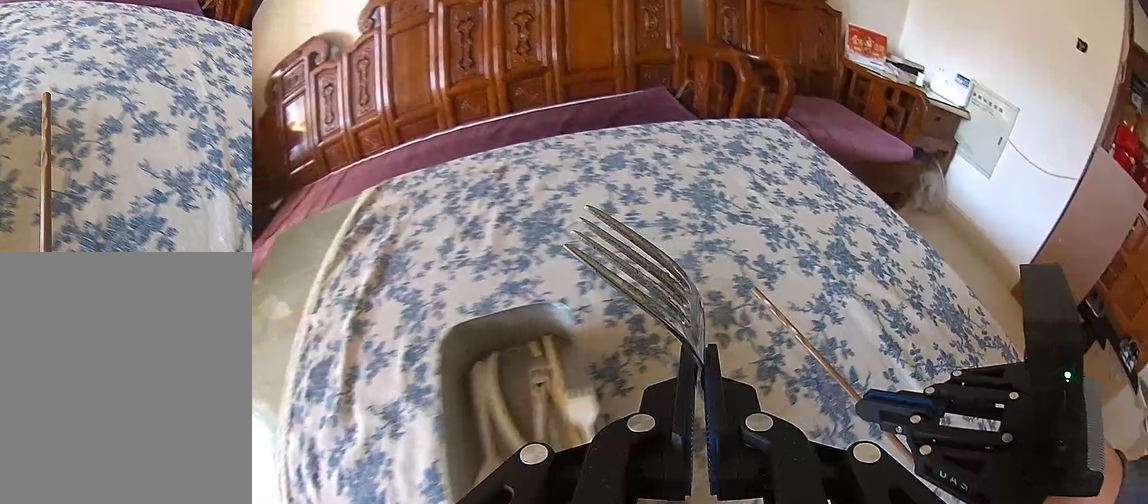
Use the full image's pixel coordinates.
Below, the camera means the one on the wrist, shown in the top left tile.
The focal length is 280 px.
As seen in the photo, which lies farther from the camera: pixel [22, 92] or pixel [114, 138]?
Pixel [22, 92].
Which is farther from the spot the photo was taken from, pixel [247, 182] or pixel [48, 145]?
Pixel [247, 182].
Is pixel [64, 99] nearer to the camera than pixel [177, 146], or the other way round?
Pixel [177, 146].
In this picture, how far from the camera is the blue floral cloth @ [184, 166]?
10.2 inches.
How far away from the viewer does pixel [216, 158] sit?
10.7 inches.
